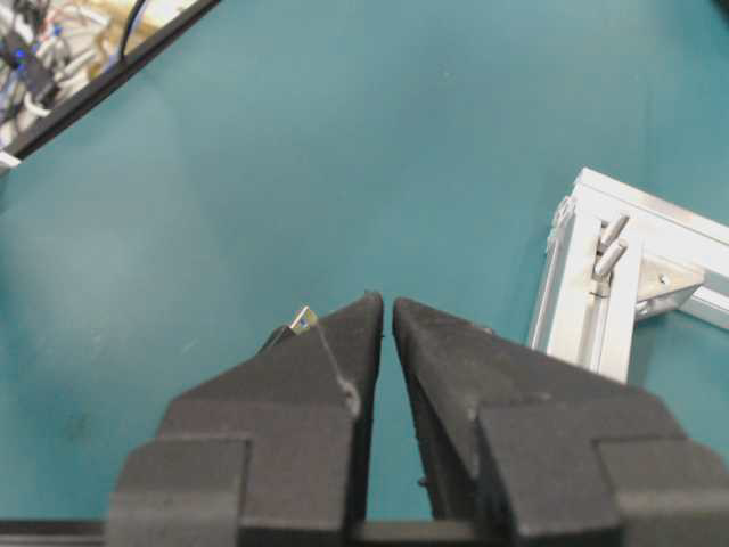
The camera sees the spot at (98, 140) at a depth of 11.8 inches.
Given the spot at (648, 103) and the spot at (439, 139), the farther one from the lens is the spot at (648, 103).
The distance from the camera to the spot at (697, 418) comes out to 11.0 inches.
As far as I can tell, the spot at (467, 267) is 11.9 inches from the camera.
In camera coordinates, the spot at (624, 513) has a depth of 2.9 inches.
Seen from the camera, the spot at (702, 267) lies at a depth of 11.4 inches.
